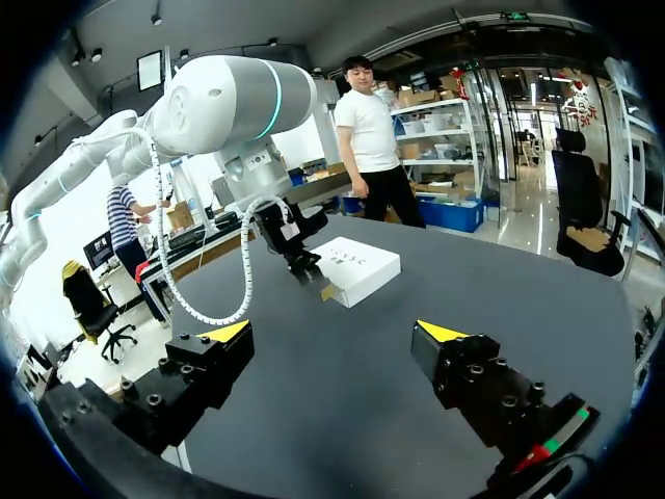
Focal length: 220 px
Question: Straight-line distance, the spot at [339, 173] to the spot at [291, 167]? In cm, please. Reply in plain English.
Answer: The spot at [339, 173] and the spot at [291, 167] are 159.5 centimeters apart.

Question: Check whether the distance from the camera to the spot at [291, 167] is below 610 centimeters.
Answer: yes

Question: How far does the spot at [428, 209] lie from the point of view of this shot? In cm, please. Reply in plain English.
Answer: Measured from the camera, the spot at [428, 209] is 228.5 centimeters away.

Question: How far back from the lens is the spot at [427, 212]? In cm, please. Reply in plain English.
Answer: The estimated depth of the spot at [427, 212] from the camera is 232.1 centimeters.

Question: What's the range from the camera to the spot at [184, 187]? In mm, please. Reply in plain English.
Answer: The camera sees the spot at [184, 187] at a depth of 1485 millimeters.

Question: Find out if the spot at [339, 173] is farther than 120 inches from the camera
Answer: no

